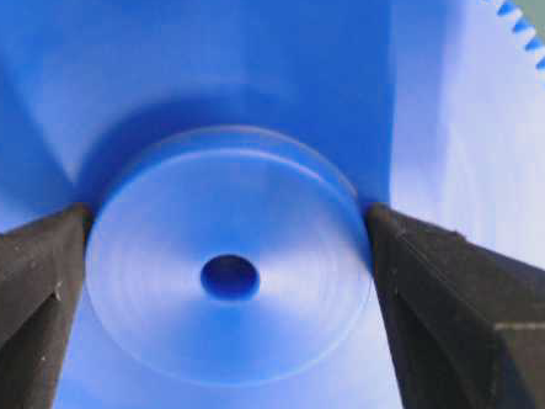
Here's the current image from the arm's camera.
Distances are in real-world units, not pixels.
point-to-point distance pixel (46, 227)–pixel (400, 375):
3 inches
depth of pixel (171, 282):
6 inches
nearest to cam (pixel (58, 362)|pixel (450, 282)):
pixel (450, 282)
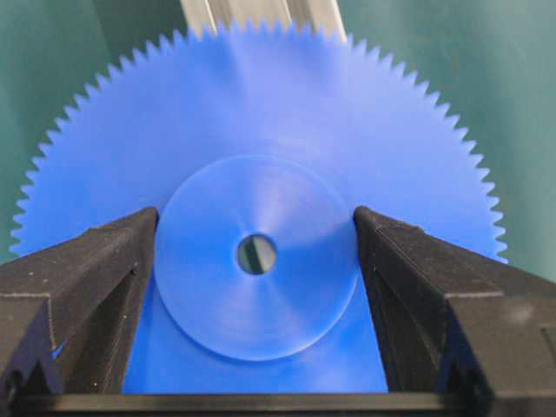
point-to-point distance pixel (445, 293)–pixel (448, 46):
6 inches
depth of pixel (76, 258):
5 inches
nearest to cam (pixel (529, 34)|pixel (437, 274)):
pixel (437, 274)
